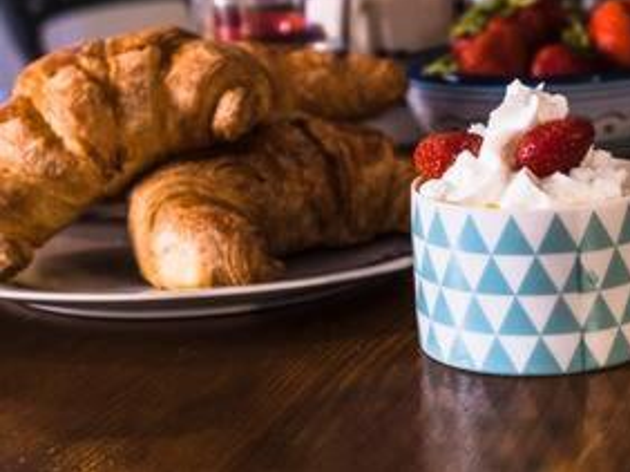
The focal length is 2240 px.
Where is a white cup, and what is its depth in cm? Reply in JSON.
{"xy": [387, 1], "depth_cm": 125.9}
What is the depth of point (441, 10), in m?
1.291
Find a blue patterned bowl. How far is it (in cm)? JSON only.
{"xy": [586, 95], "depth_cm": 112.1}
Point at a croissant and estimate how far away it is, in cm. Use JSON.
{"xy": [266, 204], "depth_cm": 96.2}
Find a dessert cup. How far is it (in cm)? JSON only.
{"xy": [543, 280], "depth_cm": 86.1}
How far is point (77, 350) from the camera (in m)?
0.918
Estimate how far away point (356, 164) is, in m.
1.002
